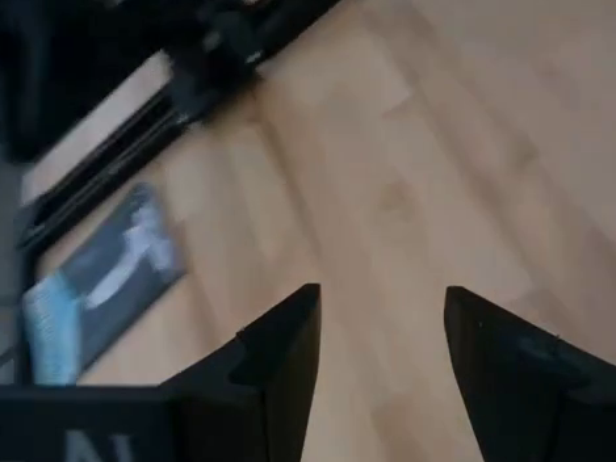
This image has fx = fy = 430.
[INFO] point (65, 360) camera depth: 49.9 cm
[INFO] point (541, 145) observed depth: 28.1 cm
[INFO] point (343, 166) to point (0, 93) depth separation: 11.6 cm
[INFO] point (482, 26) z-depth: 34.3 cm
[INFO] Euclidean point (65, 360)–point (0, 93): 34.0 cm
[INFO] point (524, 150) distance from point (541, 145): 1.2 cm
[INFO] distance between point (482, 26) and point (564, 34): 6.7 cm
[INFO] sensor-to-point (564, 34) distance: 29.9 cm
